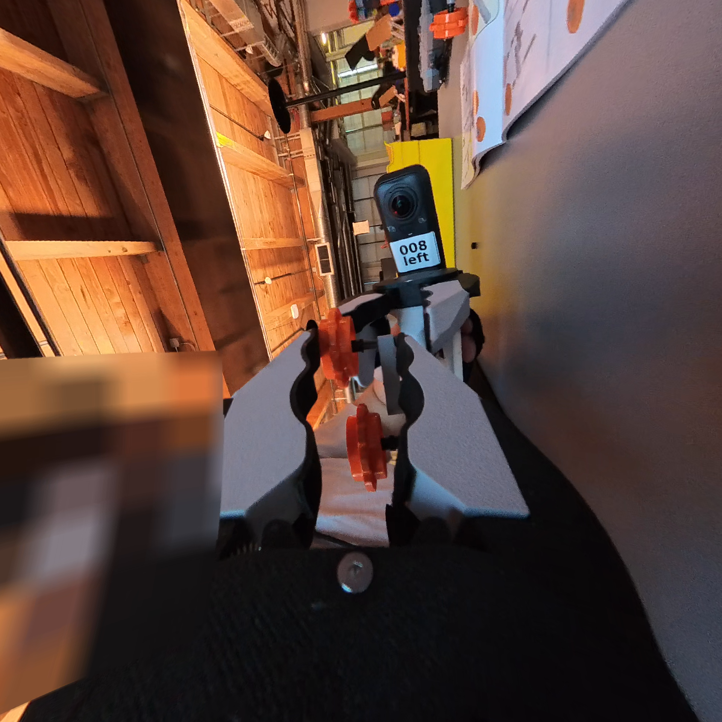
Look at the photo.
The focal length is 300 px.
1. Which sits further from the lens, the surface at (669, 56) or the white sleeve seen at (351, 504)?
The white sleeve seen at (351, 504) is deeper.
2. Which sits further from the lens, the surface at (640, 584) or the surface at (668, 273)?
The surface at (640, 584) is deeper.
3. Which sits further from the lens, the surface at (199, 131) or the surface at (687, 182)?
The surface at (199, 131) is deeper.
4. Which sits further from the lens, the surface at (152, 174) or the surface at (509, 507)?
The surface at (152, 174) is deeper.
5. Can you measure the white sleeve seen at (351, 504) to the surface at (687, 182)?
37.9 cm or so.
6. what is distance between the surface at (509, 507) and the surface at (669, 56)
About 12.4 cm, straight-line.
